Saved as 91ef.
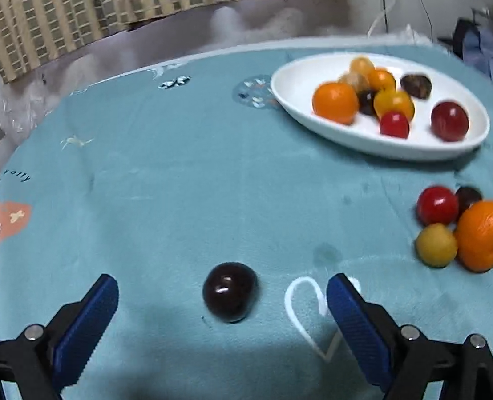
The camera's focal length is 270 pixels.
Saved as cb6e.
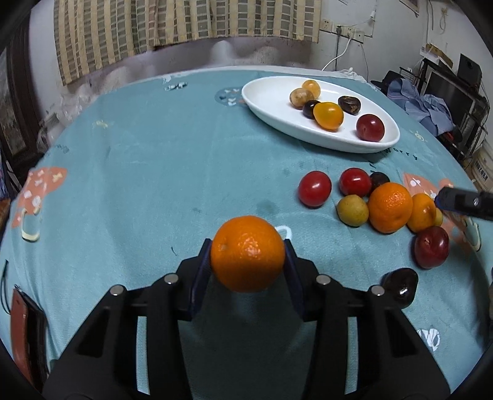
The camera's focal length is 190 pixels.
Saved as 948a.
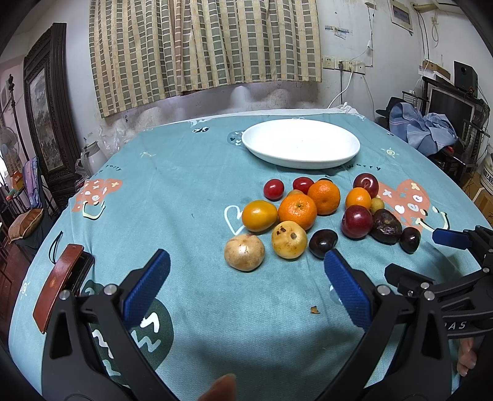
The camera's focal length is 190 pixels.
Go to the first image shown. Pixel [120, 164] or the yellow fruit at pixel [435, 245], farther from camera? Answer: Pixel [120, 164].
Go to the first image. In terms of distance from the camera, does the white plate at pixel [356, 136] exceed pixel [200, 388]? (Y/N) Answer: Y.
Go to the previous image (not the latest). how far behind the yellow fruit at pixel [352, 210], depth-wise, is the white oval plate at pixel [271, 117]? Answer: 6.1cm.
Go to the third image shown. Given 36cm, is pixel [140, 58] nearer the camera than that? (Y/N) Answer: N.
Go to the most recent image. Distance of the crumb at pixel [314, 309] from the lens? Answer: 13.6cm.
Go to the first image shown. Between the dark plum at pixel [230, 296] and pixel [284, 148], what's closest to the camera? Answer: The dark plum at pixel [230, 296].
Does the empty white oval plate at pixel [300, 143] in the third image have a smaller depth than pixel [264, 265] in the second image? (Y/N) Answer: N.
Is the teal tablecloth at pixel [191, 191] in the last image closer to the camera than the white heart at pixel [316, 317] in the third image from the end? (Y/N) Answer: N.
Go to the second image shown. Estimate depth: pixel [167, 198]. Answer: 15.7cm.
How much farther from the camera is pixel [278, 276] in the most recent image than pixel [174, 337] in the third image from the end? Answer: 4.3cm.
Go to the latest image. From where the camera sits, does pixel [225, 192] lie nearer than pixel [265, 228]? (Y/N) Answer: N.
